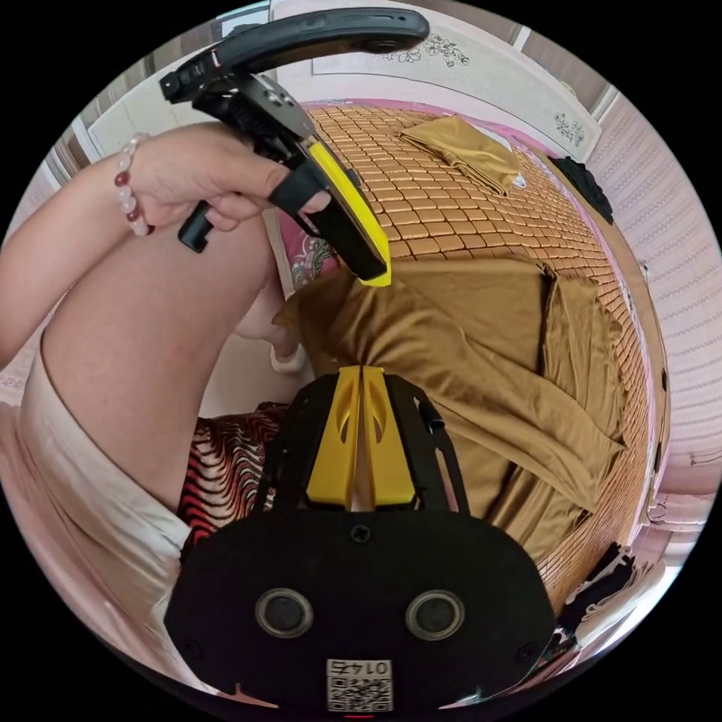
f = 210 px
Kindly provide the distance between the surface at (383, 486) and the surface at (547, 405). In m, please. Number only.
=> 0.268
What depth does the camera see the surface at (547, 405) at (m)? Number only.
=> 0.203
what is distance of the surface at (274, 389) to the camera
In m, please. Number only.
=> 0.687
